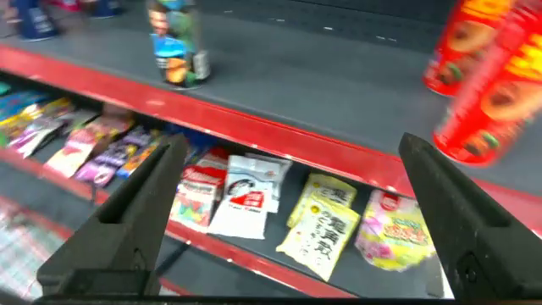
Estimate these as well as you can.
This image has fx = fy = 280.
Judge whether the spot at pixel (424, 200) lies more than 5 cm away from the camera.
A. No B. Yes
B
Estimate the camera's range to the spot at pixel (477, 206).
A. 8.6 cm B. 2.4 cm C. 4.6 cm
A
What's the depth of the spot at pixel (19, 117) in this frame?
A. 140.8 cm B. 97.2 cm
B
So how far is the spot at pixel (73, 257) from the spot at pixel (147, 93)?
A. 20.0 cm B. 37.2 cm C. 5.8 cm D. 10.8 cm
B
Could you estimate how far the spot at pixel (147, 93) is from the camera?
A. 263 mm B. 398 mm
B
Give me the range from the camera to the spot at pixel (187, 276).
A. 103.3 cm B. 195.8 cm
A
